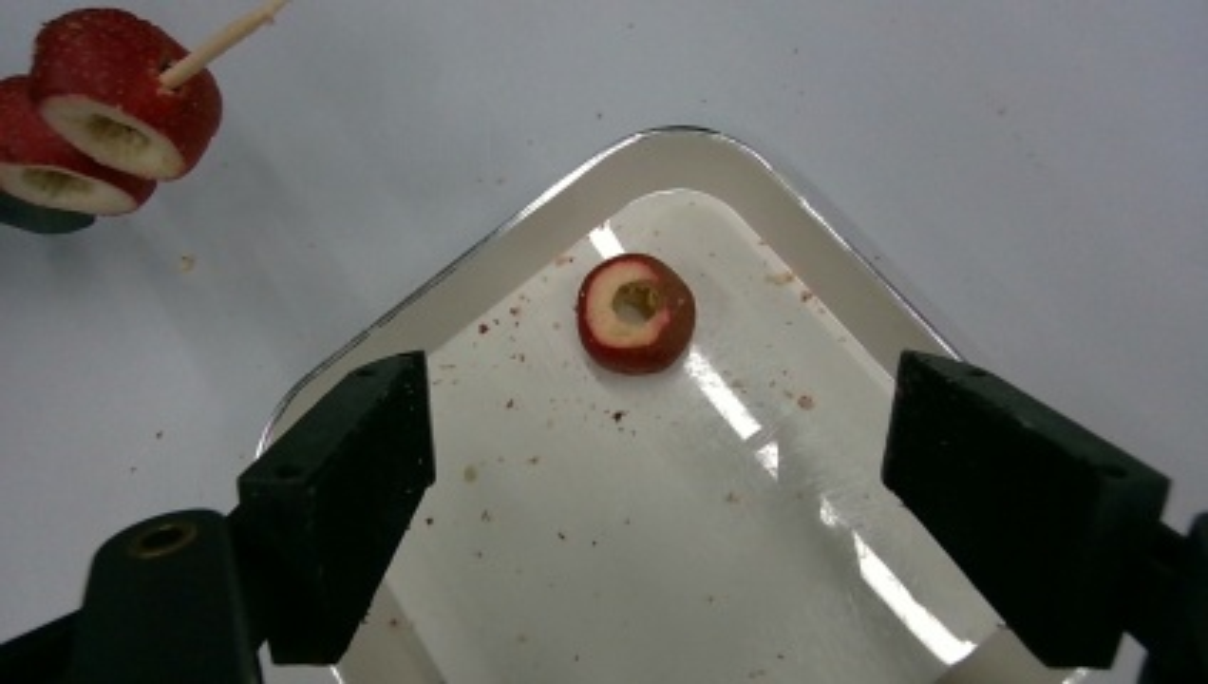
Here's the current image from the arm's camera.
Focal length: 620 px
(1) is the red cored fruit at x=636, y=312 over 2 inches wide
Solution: No
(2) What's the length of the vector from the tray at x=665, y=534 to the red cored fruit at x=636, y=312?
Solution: 2.1 inches
